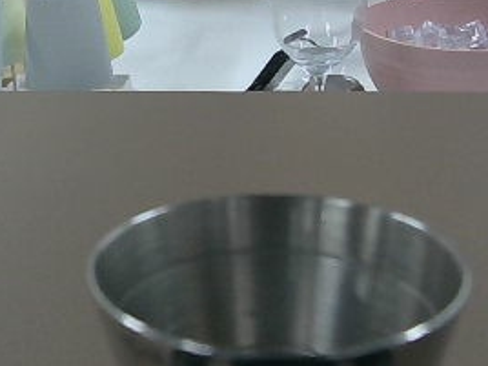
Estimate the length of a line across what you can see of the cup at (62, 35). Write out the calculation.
Physical span: about 6.5 cm
Endpoints: (26, 35), (106, 35)
Span in the image = 106 - 26 = 80 px
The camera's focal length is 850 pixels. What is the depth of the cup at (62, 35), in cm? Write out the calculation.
Depth = focal length * physical span / span in the image = 850 * 6.5 / 80 = 69.1 cm
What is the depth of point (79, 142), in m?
0.538
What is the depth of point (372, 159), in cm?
49.3
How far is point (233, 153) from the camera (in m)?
0.511
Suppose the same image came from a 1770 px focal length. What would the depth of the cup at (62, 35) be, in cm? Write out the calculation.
Depth = focal length * physical span / span in the image = 1770 * 6.5 / 80 = 143.8 cm
